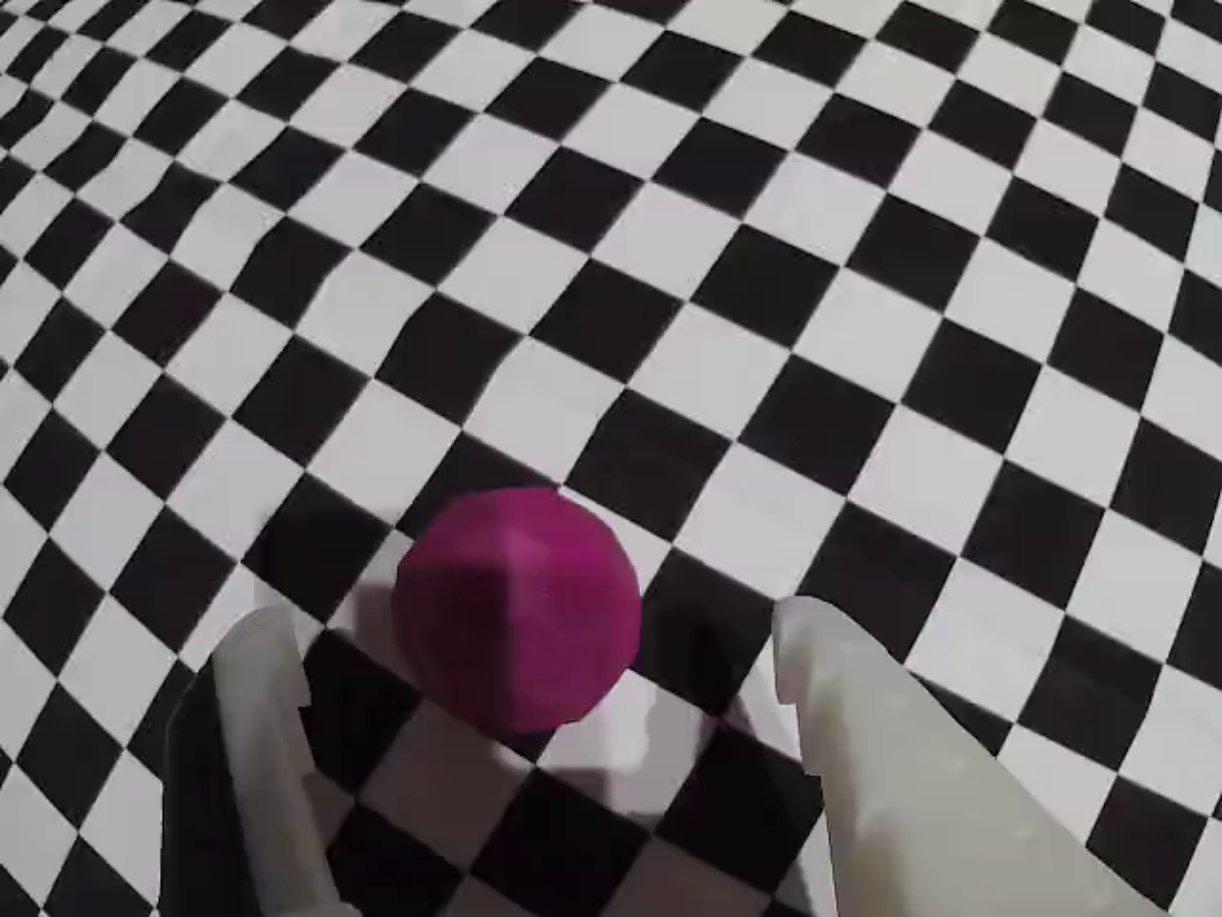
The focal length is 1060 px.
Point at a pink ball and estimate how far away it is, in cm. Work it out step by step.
Pixel: (516, 591)
Edges: (424, 535), (612, 685)
Size in pixels = sqrt((612 - 424)^2 + (685 - 535)^2) = 241 px
Actual size ≈ 3.1 cm
Depth = focal length * actual size / size in pixels = 1060 * 3.1 / 241 = 13.6 cm
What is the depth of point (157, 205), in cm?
19.5
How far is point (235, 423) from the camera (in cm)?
17.2
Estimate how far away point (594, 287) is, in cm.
18.2
